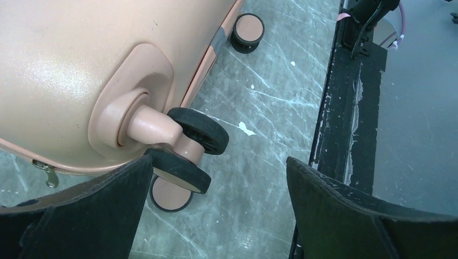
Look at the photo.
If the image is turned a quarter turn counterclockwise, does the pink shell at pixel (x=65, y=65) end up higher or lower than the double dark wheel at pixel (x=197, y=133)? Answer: Lower
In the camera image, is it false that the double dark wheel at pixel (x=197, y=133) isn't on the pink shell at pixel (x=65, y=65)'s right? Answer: Yes
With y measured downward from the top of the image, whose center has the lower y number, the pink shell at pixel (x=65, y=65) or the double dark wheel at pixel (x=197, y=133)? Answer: The pink shell
